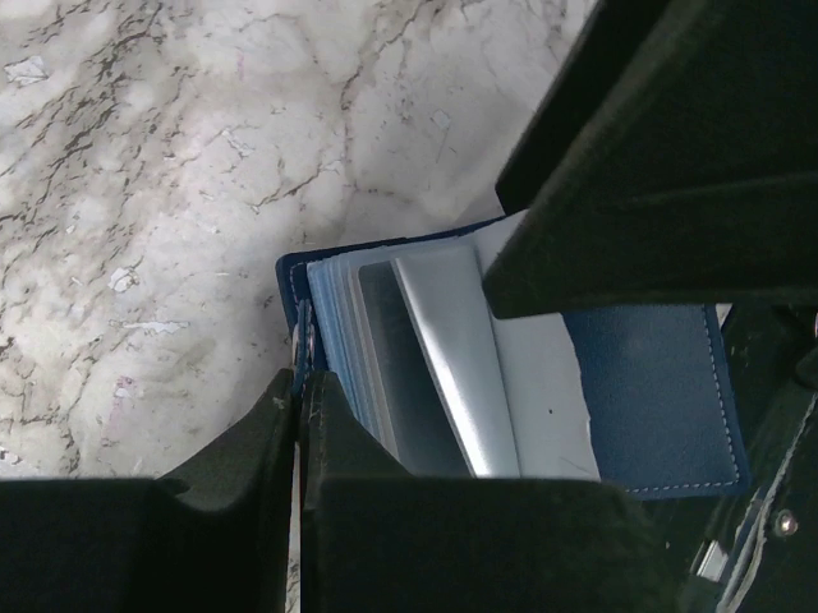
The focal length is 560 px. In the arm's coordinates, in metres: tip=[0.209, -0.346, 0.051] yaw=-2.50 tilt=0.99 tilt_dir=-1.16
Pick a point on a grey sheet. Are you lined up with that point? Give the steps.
Grey sheet: at (399, 364)
Spot straight below the gripper: (271, 377)
Offset right in the picture ~ 0.028 m
Offset up in the picture ~ 0.004 m
Picture right, in the arm's axes = (cos(yaw), sin(yaw)) = (cos(-2.50), sin(-2.50)) = (-0.801, -0.598)
Picture up, in the arm's axes = (-sin(yaw), cos(yaw)) = (0.598, -0.801)
Move = offset right * picture right + offset up * picture up = 0.028 * (-0.801, -0.598) + 0.004 * (0.598, -0.801) = (-0.020, -0.020) m
Target = tip + move = (0.209, -0.346) + (-0.020, -0.020) = (0.189, -0.366) m
Distance to move = sqrt((-0.020)**2 + (-0.020)**2) = 0.028 m
Lined up (within 0.02 m)? 0.028 >= 0.02, so no
